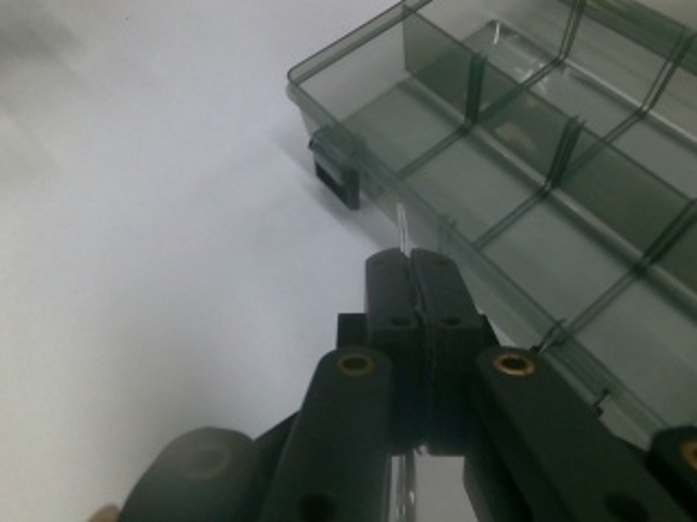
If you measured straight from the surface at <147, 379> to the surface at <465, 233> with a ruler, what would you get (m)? Estimated: 0.141 m.
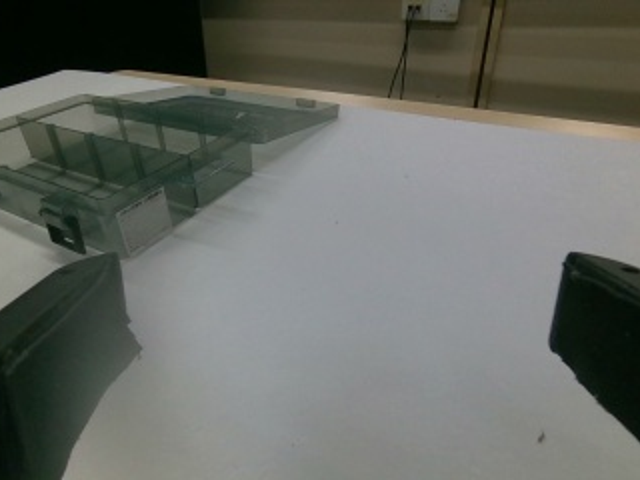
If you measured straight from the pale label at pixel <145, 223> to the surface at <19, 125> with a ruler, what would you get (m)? Estimated: 0.195 m.
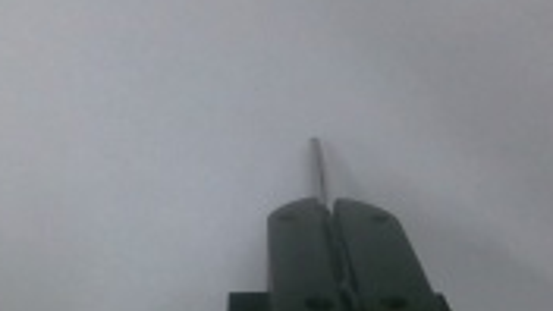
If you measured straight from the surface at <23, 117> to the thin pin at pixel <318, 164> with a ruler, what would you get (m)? Estimated: 0.060 m.
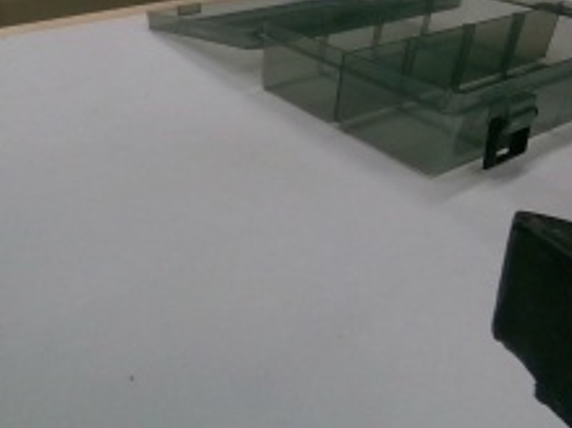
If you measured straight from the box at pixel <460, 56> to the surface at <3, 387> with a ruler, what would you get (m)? Estimated: 0.300 m.
